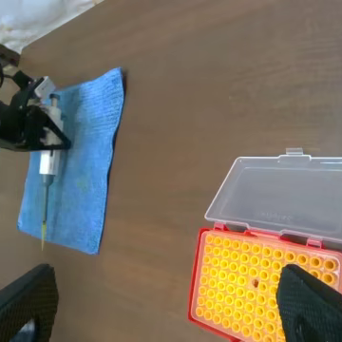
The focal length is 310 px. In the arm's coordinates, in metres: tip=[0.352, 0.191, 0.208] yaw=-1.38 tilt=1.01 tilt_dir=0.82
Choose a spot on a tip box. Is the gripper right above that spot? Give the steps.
Tip box: at (263, 285)
Spot straight below the gripper: (328, 272)
Offset right in the image ~ -0.049 m
Offset up in the image ~ -0.012 m
Image right, in the arm's axes = (cos(yaw), sin(yaw)) = (cos(-1.38), sin(-1.38)) = (0.190, -0.982)
Image up, in the arm's axes = (-sin(yaw), cos(yaw)) = (0.982, 0.190)
Move = offset right * image right + offset up * image up = -0.049 * (0.190, -0.982) + (-0.012) * (0.982, 0.190) = (-0.021, 0.046) m
New position = tip + move = (0.352, 0.191) + (-0.021, 0.046) = (0.331, 0.237) m
Length of the move = sqrt((-0.021)**2 + 0.046**2) = 0.051 m
Lined up (within 0.02 m)? 0.051 >= 0.02, so no
